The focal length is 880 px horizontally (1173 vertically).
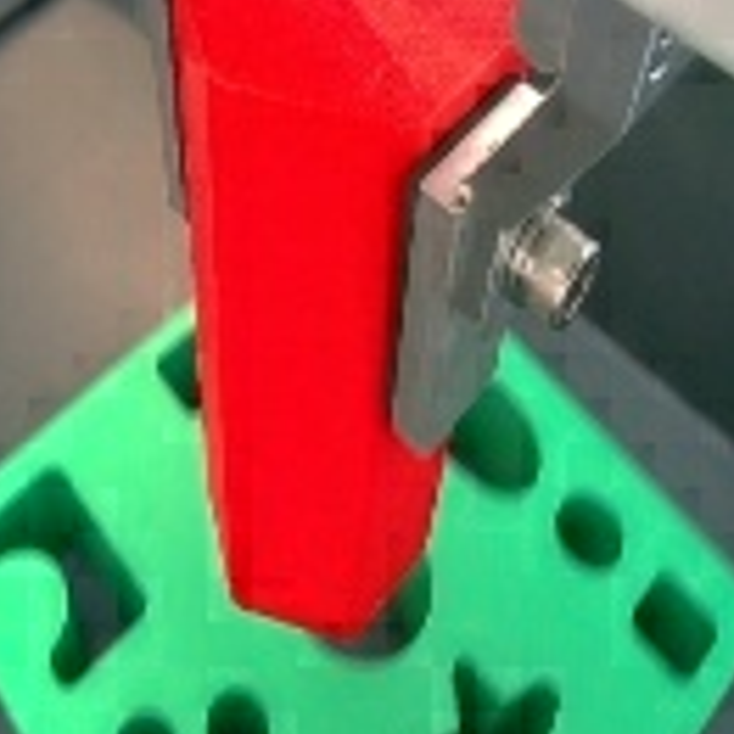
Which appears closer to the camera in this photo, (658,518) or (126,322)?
(658,518)

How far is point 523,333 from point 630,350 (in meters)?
0.05

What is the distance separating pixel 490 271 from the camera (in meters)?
0.11

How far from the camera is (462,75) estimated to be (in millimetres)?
117

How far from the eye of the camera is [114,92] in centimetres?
49.8

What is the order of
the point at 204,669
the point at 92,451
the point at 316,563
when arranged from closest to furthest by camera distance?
the point at 316,563
the point at 204,669
the point at 92,451

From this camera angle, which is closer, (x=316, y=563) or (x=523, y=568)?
(x=316, y=563)

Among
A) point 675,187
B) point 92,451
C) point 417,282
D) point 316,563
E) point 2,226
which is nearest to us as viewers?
point 417,282

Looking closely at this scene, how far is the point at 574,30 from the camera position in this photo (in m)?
0.10

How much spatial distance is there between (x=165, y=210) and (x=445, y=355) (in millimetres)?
364

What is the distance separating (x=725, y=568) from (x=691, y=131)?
0.468 feet

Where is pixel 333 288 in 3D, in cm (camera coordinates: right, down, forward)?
(-0.5, -0.8, 12.9)

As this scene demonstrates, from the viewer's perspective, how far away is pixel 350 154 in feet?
0.37

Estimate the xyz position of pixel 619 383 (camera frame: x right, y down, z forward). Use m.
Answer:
(0.123, 0.007, 0.445)

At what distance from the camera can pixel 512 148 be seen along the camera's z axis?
4.26 inches

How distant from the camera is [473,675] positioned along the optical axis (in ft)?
1.04

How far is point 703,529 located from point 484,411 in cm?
11.4

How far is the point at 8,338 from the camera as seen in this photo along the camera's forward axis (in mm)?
413

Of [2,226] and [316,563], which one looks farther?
[2,226]

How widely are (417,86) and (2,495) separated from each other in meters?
0.26

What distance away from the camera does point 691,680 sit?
0.32 m

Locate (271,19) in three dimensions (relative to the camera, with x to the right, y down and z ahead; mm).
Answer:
(-13, -36, 123)

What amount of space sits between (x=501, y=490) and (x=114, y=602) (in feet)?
0.57
